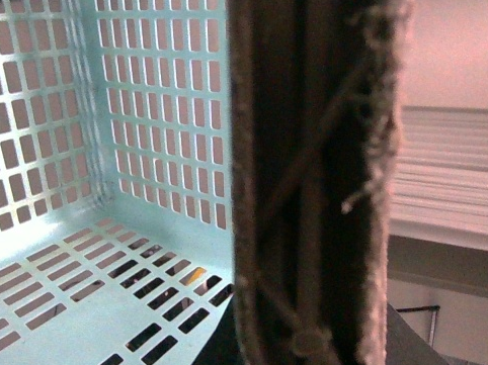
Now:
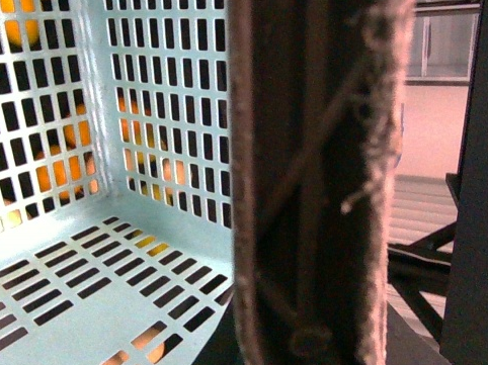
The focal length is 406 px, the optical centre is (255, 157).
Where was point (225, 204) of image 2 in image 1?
[219, 205]
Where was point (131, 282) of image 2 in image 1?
[124, 284]
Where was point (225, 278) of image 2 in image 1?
[219, 279]
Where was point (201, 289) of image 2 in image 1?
[196, 291]
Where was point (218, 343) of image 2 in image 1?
on the gripper
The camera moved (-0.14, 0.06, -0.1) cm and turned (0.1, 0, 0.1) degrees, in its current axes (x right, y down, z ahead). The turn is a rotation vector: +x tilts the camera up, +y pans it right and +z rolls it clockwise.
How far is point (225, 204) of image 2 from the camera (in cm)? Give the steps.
In image 1: (219, 205)
Lens distortion: small
Corrected for the turn = (219, 205) rotated by (-0.1, 0, -0.1) degrees = (219, 206)
Shift in x = 219 - 225 = -6 px, too small to triangulate
Depth ≈ 30.1 cm
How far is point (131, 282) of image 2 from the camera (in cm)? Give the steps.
In image 1: (124, 284)
Lens distortion: small
Corrected for the turn = (124, 284) rotated by (-0.1, 0, -0.1) degrees = (124, 285)
Shift in x = 124 - 131 = -7 px, too small to triangulate
Depth ≈ 29.1 cm
